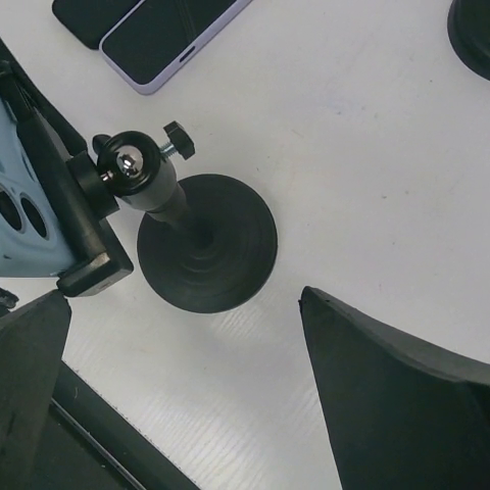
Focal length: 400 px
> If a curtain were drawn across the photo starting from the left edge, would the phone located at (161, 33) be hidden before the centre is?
yes
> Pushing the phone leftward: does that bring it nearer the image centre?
no
